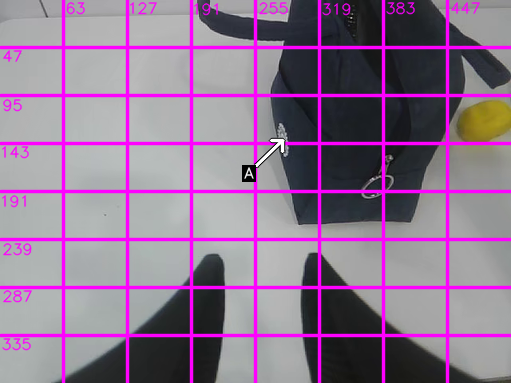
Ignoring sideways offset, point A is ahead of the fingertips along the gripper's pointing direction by 297 mm.
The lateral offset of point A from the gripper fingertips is 24 mm to the right.
